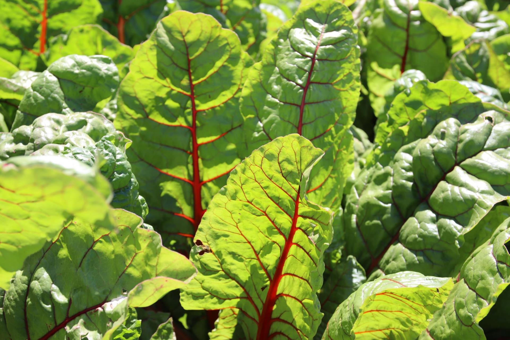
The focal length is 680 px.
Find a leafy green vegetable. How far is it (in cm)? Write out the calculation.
Position in the image: (184, 117)
Edges: (168, 243), (192, 15)
Apparent span = sqrt((192 - 168)**2 + (243 - 15)**2) = 229 px
True span ~ 26.0 cm
Depth = focal length * true span / apparent span = 680 * 26.0 / 229 = 77.2 cm
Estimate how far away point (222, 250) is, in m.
0.683
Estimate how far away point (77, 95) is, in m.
0.761
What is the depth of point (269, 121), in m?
0.754
